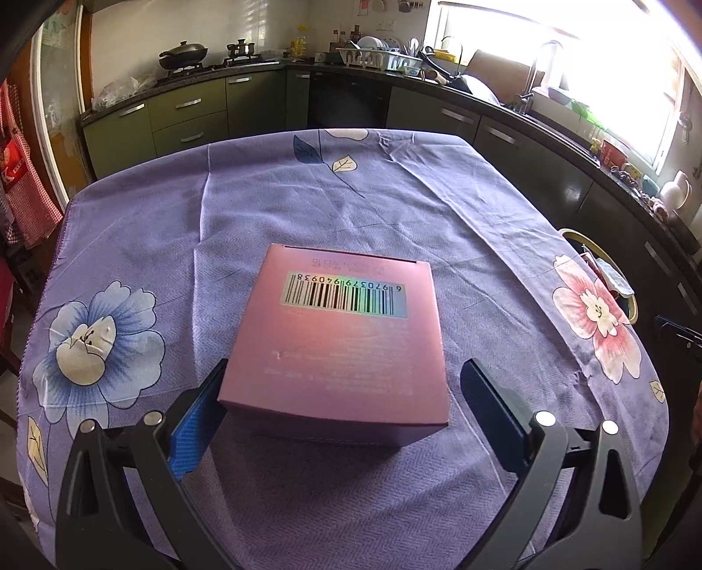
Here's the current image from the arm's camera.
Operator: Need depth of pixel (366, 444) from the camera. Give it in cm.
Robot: ~10.8 cm.
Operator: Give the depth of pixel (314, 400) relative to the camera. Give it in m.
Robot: ~0.080 m.
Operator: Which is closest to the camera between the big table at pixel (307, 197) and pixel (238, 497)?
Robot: Pixel (238, 497).
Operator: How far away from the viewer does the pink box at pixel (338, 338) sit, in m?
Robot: ~0.095 m.
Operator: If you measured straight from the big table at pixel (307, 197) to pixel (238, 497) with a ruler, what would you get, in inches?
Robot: ~9.7 in.
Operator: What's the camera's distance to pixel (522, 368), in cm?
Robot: ~15.1 cm.
